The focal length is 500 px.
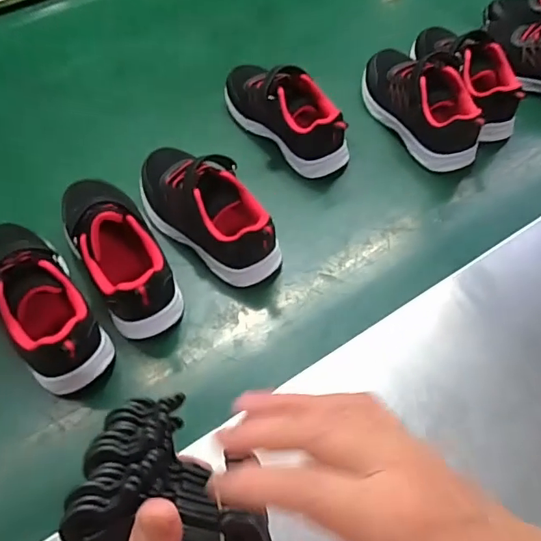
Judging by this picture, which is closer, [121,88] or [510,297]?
[510,297]

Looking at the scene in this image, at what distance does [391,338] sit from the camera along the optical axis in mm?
439

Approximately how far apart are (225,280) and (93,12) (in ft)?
1.78

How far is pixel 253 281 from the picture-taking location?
0.50 m

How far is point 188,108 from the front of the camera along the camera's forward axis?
2.228 ft

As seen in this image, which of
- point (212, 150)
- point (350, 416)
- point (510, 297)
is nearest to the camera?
point (350, 416)

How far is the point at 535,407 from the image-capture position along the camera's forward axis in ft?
1.33

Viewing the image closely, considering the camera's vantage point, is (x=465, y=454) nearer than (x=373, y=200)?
Yes

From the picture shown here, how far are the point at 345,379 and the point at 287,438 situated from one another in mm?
217

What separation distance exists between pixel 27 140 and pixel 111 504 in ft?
1.92

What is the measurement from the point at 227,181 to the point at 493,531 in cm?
38.1

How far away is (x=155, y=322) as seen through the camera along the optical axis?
0.48 metres

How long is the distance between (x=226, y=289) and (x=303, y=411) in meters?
0.29

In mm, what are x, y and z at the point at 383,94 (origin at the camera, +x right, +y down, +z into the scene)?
(139, -216, 621)

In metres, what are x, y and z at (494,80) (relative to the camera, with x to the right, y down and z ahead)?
(0.268, -0.228, 0.604)

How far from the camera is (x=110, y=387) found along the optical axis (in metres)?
0.46

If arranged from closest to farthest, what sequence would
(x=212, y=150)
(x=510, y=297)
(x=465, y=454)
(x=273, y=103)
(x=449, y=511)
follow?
(x=449, y=511) → (x=465, y=454) → (x=510, y=297) → (x=273, y=103) → (x=212, y=150)

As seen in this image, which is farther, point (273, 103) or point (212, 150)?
point (212, 150)

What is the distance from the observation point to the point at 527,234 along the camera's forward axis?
49.1 centimetres

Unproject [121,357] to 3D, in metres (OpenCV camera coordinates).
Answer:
(-0.140, 0.081, 0.472)

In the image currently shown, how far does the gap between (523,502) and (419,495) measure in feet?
0.73

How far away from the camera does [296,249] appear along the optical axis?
20.92 inches

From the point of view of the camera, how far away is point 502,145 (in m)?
0.61
